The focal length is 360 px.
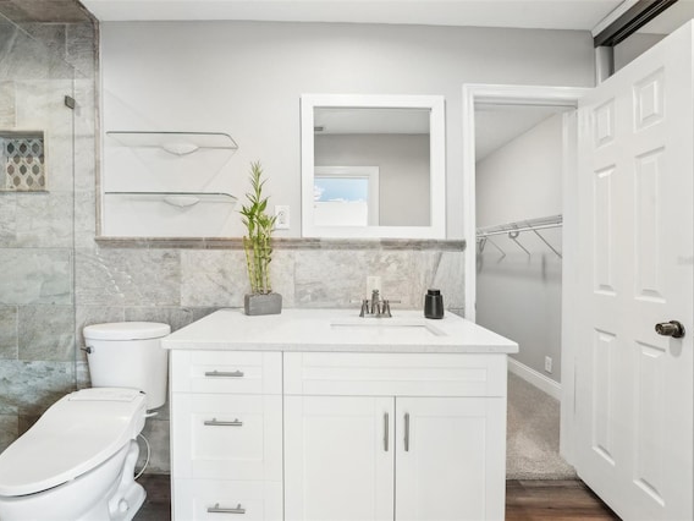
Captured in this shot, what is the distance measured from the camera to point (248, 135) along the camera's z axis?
6.08ft

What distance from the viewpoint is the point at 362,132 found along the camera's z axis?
1.87 m

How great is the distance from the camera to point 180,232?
6.03ft

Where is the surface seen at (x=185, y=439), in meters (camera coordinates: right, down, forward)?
(-0.57, 0.63, 1.25)

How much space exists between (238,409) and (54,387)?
1.18m

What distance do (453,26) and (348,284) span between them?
1.45 m

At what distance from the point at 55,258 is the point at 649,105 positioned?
9.05 ft

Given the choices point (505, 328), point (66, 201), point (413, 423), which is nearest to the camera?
point (413, 423)

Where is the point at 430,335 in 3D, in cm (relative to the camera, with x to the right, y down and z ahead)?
(32, 29, 141)

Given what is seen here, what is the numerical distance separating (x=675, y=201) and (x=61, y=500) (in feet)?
7.61

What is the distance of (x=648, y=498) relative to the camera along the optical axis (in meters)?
1.50

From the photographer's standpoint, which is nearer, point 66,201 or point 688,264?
point 688,264

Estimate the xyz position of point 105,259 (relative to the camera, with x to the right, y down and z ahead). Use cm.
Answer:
(-125, 0, 182)

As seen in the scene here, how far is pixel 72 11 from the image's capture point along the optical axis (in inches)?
67.7

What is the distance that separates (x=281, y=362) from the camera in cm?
126

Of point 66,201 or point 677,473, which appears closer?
point 677,473

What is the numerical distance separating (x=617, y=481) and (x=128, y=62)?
10.1 feet

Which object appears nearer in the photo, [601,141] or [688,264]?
[688,264]

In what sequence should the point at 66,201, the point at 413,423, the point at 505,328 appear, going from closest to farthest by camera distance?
the point at 413,423
the point at 66,201
the point at 505,328

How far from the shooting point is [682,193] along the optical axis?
4.43ft

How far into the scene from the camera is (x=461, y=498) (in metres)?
1.26

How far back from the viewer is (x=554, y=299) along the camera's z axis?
295 centimetres

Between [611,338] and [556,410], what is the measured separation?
126cm
